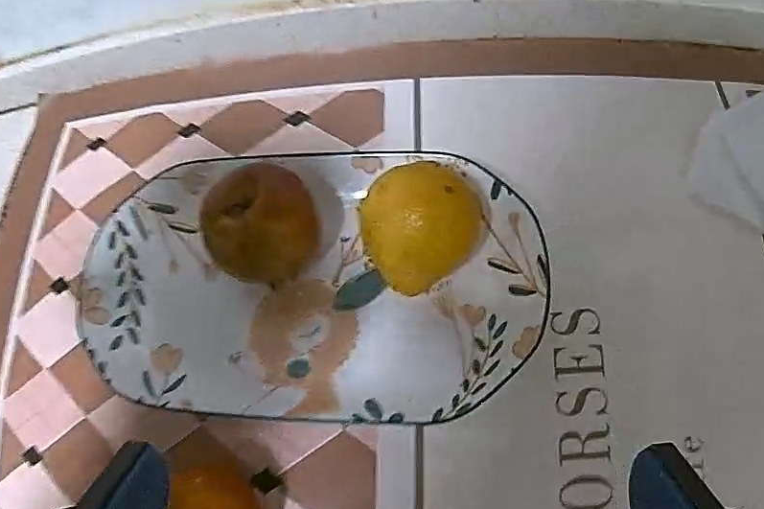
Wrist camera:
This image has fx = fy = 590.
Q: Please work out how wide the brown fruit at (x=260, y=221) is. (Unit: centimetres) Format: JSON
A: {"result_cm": 6.1}
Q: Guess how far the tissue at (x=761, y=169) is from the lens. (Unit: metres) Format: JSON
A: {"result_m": 0.333}
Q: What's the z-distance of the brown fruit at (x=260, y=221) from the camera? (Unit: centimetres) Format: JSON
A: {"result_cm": 29.6}
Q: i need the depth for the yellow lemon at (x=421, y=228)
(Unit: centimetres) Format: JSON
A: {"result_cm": 29.1}
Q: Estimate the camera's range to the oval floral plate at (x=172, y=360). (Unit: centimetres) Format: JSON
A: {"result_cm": 32.8}
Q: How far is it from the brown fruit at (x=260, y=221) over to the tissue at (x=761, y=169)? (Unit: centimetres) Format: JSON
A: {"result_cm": 31.6}
